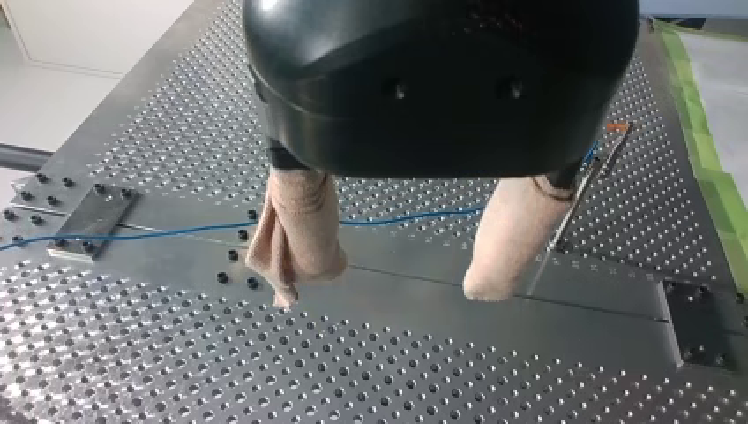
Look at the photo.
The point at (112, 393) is 0.000 metres above the tabletop.
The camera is 0.432 metres above the tabletop.
